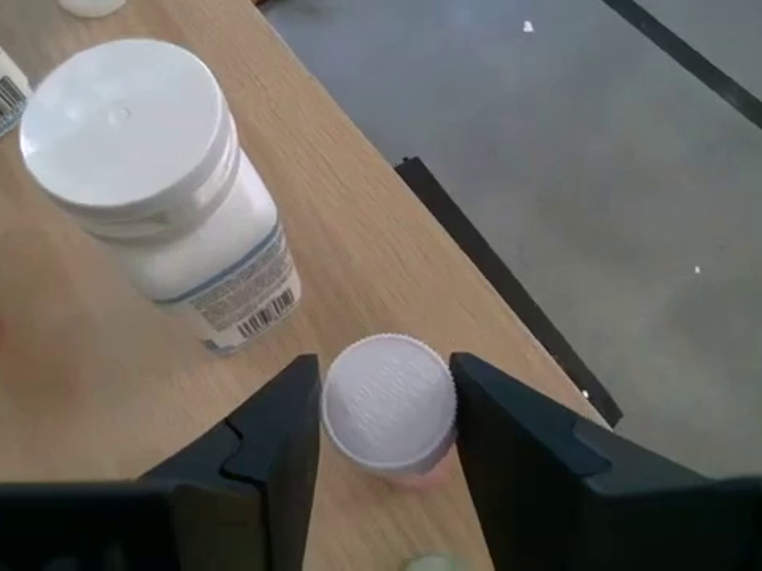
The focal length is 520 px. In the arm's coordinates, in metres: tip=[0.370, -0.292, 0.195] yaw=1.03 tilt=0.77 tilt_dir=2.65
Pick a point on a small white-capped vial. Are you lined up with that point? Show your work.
Small white-capped vial: at (388, 403)
Spot straight below the gripper: (392, 373)
Error right in the image ≈ -0.002 m
Error up in the image ≈ -0.009 m
Image right, in the arm's axes = (cos(yaw), sin(yaw)) = (cos(1.03), sin(1.03)) = (0.515, 0.857)
Image up, in the arm's axes = (-sin(yaw), cos(yaw)) = (-0.857, 0.515)
Move = error right × image right + error up × image up = -0.002 × (0.515, 0.857) + (-0.009) × (-0.857, 0.515) = (0.007, -0.006) m
New position = tip + move = (0.370, -0.292) + (0.007, -0.006) = (0.377, -0.298) m
Length of the move = √(0.007² + (-0.006)²) = 0.009 m
Lined up (within 0.02 m)? 0.009 < 0.02, so yes
